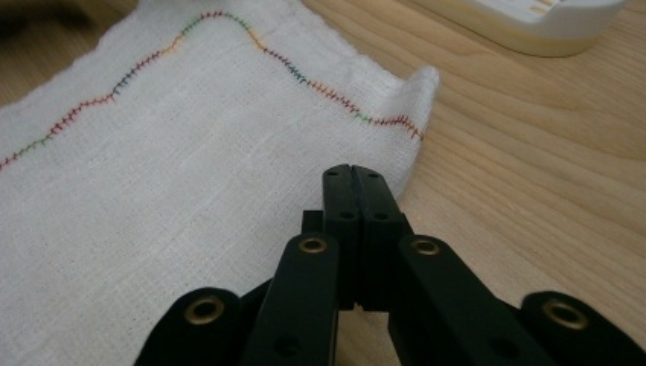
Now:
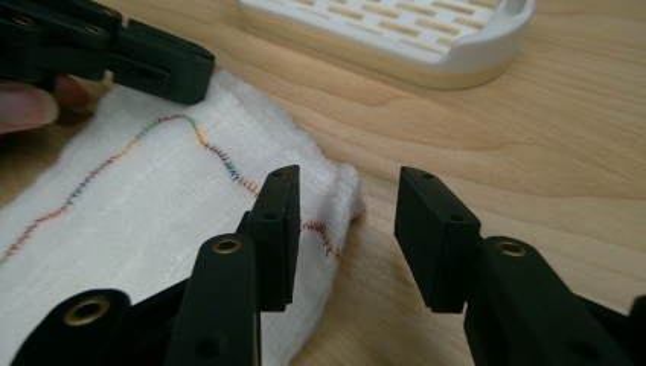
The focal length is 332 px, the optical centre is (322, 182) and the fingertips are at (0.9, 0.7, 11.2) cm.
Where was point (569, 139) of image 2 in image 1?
[642, 115]
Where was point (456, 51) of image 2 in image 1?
[554, 13]
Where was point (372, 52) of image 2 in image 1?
[466, 7]
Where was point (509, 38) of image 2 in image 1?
[605, 13]
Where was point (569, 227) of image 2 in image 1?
[634, 184]
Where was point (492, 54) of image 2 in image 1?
[586, 24]
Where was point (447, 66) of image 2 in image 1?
[540, 28]
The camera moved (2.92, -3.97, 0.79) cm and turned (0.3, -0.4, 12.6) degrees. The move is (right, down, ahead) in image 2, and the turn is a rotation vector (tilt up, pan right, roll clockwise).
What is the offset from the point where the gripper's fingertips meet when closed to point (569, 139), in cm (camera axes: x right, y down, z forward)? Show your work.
In image 1: (642, 115)
Lens distortion: small
Without the rotation = (642, 115) rotated by (-0.3, 0.4, -12.6) degrees = (624, 48)
Parallax in y = 48 − 139 = -91 px
Pixels from centre = 48 − 182 = -134 px
Depth = (focal length × move down − pixels from centre × move ahead) / parallax = (332 × (-3.97) − (-134) × 0.79) / (-91) = (-1318.04 − (-105.86)) / (-91) = -1212.18 / (-91) = 13.3 cm
Right of the camera = (x − centre x) × depth / focal length = (569 − 322) × 13.3 / 332 = 9.9 cm
Down from the camera = (y − centre y) × depth / focal length = (139 − 182) × 13.3 / 332 = -1.7 cm
From the fingertips = (right, down, depth) − fingertips = (9.9, -1.7, 13.3) − (0.9, 0.7, 11.2) = (9.0, -2.4, 2.1) cm
Would closing now pinch that exact spot? no
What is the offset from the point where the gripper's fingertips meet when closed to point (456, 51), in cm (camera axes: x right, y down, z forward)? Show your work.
In image 1: (554, 13)
Lens distortion: small
Without the rotation = (554, 13) rotated by (-0.3, 0.4, -12.6) degrees = (514, -32)
Parallax in y = -32 − 51 = -83 px
Pixels from centre = -32 − 182 = -214 px
Depth = (focal length × move down − pixels from centre × move ahead) / parallax = (332 × (-3.97) − (-214) × 0.79) / (-83) = (-1318.04 − (-169.06)) / (-83) = -1148.98 / (-83) = 13.8 cm
Right of the camera = (x − centre x) × depth / focal length = (456 − 322) × 13.8 / 332 = 5.6 cm
Down from the camera = (y − centre y) × depth / focal length = (51 − 182) × 13.8 / 332 = -5.4 cm
From the fingertips = (right, down, depth) − fingertips = (5.6, -5.4, 13.8) − (0.9, 0.7, 11.2) = (4.7, -6.1, 2.6) cm
Would closing now pinch that exact spot? no
